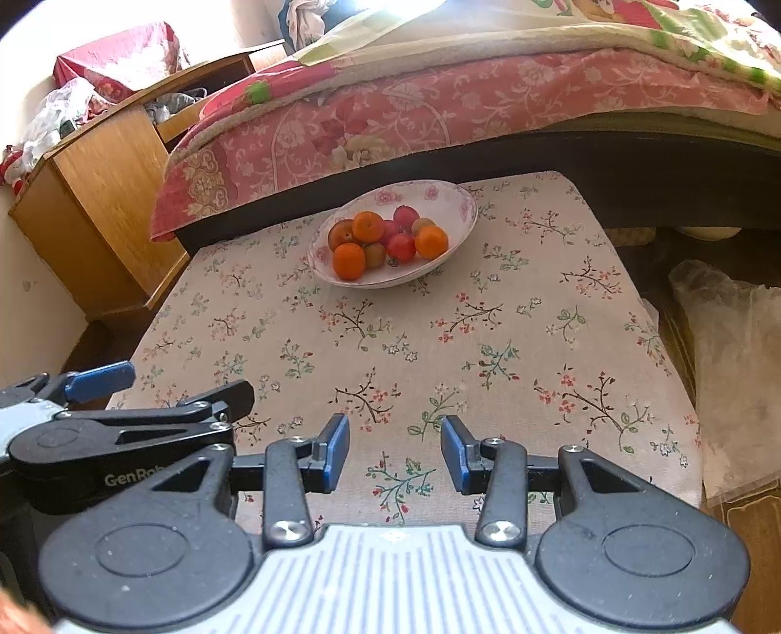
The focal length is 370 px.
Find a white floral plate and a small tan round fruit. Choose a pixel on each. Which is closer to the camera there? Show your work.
White floral plate: pixel (440, 201), depth ≈ 38.7 cm
Small tan round fruit: pixel (375, 251), depth ≈ 34.7 cm
Compare the depths: 34.7 < 38.7
Answer: small tan round fruit
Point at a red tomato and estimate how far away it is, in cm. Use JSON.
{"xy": [402, 243], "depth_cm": 33.5}
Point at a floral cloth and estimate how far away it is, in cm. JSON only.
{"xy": [532, 337], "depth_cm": 26.0}
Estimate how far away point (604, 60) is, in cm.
28.4
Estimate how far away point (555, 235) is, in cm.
32.0
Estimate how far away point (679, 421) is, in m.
0.185
